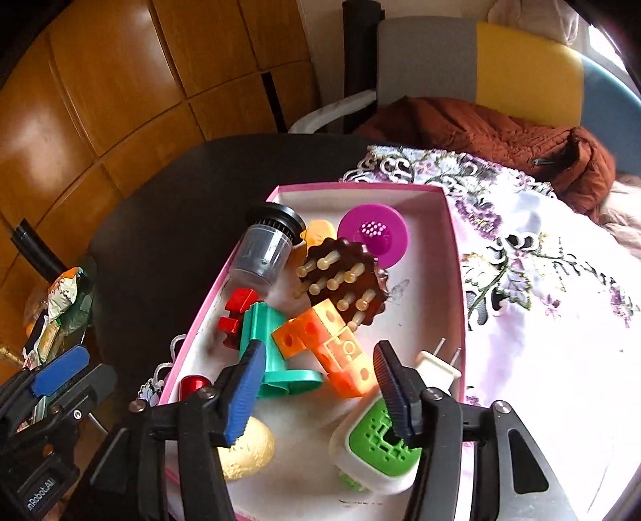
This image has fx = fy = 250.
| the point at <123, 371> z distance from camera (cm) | 19.8 |
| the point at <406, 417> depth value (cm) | 6.7 |
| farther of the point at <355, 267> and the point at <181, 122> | point at <181, 122> |
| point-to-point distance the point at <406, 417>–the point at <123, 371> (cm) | 28.7 |
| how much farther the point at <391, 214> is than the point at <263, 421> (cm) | 3.0 |
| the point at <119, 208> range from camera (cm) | 53.3 |
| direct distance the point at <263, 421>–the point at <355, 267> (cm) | 12.2 |
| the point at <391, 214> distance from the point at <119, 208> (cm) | 75.9 |
